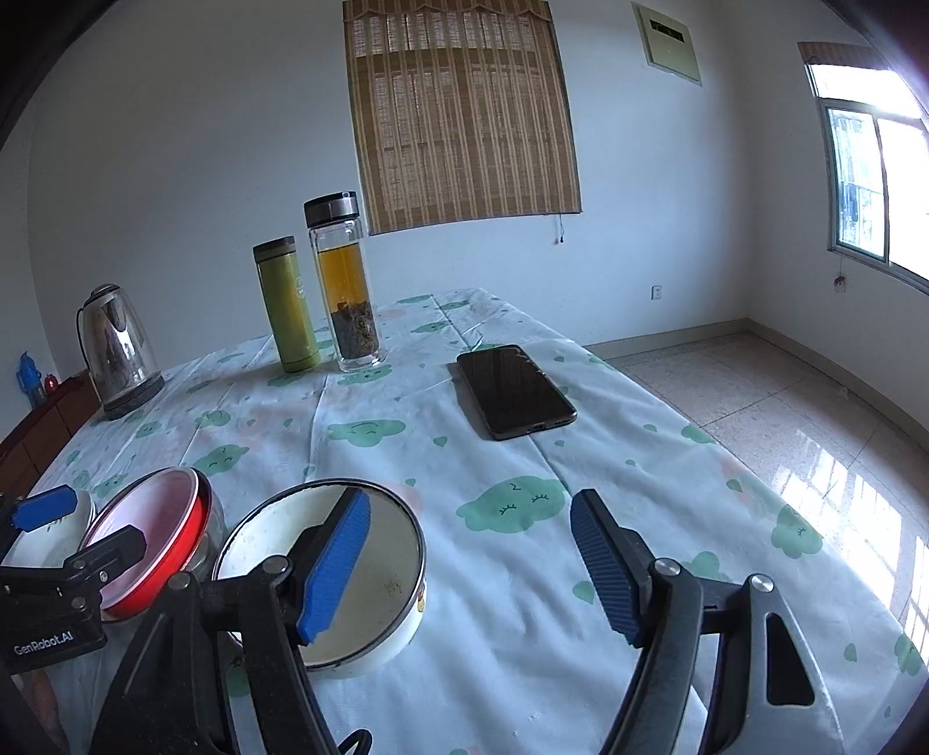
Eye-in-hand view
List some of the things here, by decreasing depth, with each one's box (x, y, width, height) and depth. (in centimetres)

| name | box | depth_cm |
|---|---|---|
| green thermos bottle | [254, 236, 68, 137] | 39.1 |
| glass tea bottle | [304, 192, 82, 180] | 35.0 |
| black smartphone | [457, 346, 120, 94] | 31.5 |
| white bowl | [214, 479, 212, 199] | 15.6 |

